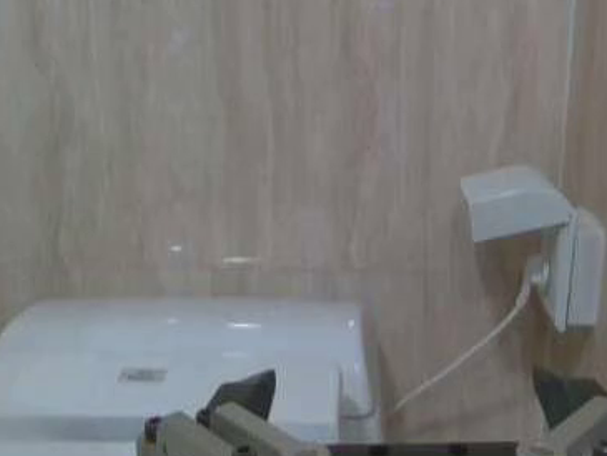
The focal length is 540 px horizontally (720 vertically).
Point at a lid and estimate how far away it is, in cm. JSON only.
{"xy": [17, 395], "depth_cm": 50.0}
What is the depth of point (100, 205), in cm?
74.2
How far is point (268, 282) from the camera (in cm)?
76.7
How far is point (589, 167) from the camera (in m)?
0.658
